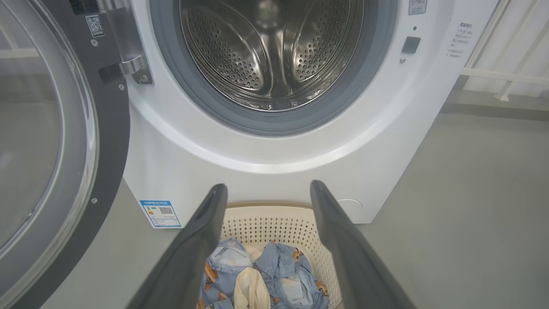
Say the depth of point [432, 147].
35.4 in

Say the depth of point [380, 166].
17.2 in

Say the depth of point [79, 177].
9.2 in

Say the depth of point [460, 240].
22.1 in

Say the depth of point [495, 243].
21.9 in

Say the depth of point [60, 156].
8.4 in

